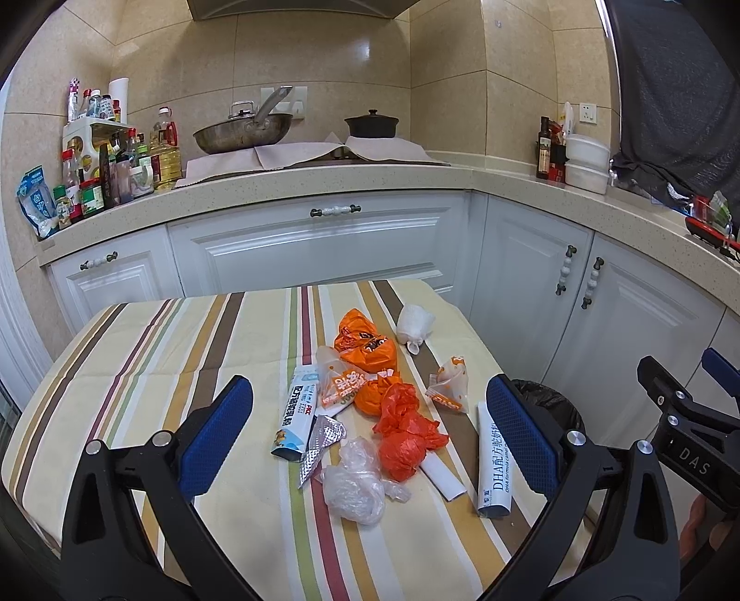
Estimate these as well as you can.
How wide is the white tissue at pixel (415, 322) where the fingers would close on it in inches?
1.8 in
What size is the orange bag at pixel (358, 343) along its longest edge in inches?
3.3 in
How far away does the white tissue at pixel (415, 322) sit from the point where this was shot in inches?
14.9 in
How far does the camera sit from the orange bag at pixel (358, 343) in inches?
13.4 in
